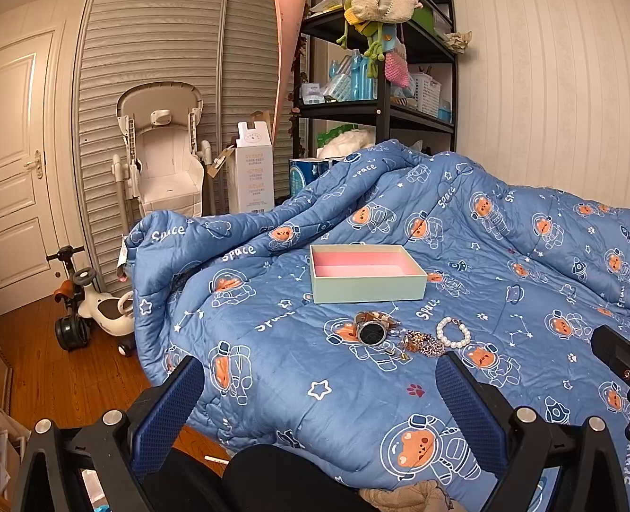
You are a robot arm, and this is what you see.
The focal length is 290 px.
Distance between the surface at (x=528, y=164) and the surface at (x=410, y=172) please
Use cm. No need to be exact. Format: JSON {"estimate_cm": 106}
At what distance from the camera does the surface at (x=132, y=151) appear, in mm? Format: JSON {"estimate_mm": 1179}
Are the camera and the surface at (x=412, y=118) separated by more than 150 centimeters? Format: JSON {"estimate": false}
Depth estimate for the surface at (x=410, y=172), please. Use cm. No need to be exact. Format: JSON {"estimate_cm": 70}
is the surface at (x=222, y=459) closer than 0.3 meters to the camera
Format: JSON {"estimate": false}
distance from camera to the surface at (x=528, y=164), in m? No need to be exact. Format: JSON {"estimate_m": 1.19}
